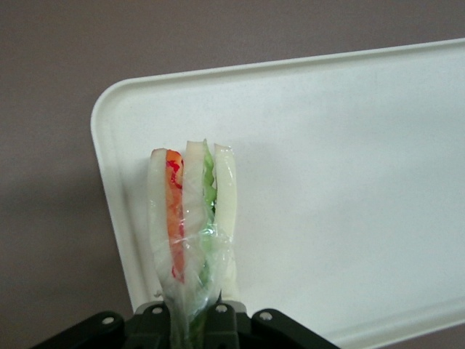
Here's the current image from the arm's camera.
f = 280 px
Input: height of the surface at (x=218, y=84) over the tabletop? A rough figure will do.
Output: 0 millimeters
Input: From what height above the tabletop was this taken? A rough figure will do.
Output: 237 millimeters
